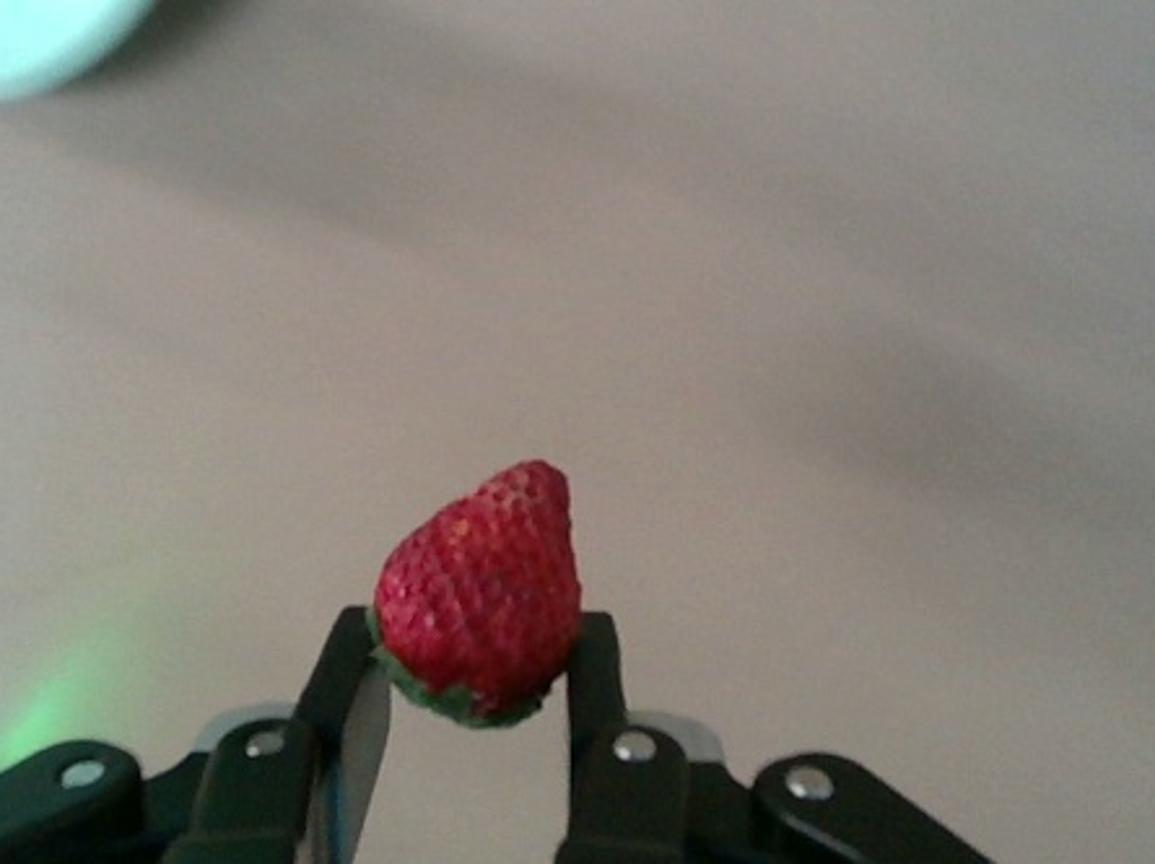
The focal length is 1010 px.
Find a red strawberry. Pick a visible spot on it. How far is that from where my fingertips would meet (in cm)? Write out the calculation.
Where the fingertips would meet: pixel (474, 705), depth ≈ 16.4 cm
Red strawberry: pixel (473, 618), depth ≈ 14.0 cm
Ahead = object depth - fingertip depth = 14.0 - 16.4 = -2.4 cm
Right of the fingertips ≈ 0.1 cm
Down from the fingertips ≈ -2.1 cm
Straight-line distance = √(ahead² + right² + down²) = √((-2.4)² + 0.1² + (-2.1)²) = 3.2 cm
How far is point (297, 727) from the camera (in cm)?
12.0
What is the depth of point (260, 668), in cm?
40.7
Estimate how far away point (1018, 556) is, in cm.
28.9
